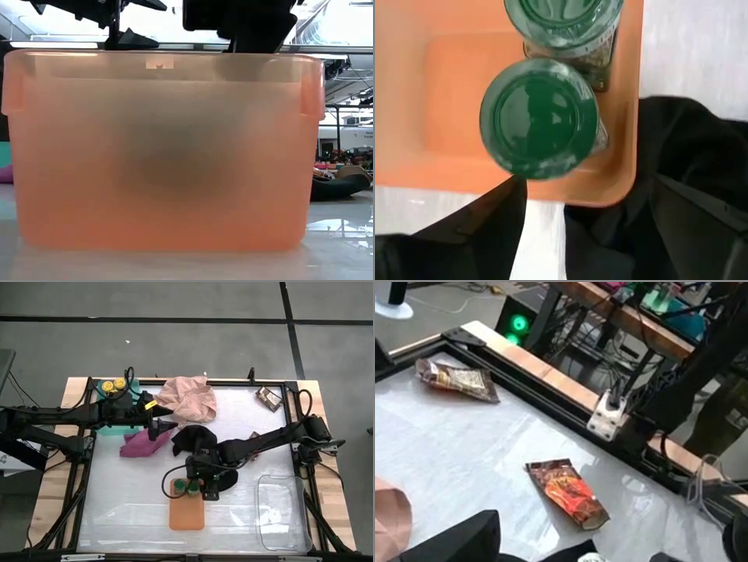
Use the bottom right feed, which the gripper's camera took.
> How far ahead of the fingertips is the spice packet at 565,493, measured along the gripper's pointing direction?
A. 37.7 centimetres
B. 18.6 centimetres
A
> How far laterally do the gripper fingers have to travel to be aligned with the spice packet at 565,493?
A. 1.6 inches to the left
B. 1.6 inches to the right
A
